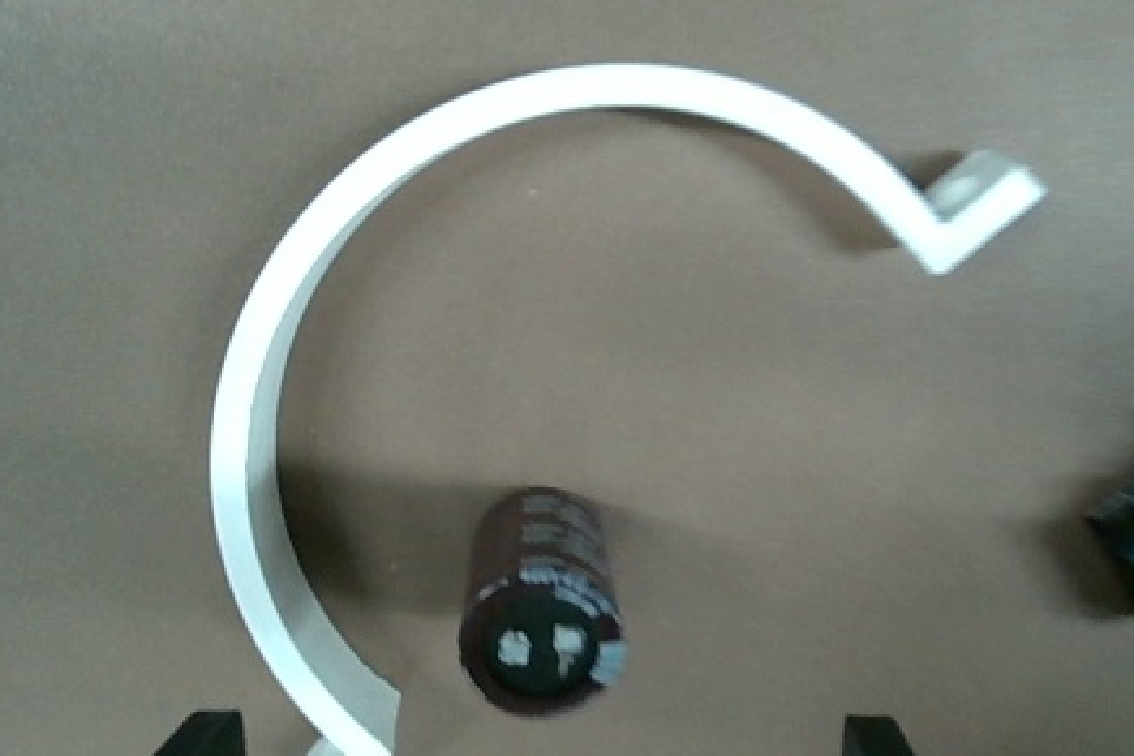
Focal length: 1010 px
**Question:** Starting from the middle of the photo, should the arm slide left or right to avoid the white curved clip?
(A) right
(B) left
**Answer:** B

**Question:** If a detector's box slid from the capacitor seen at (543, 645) onto the white curved clip by mistake, did it slide right or left?
(A) right
(B) left
**Answer:** A

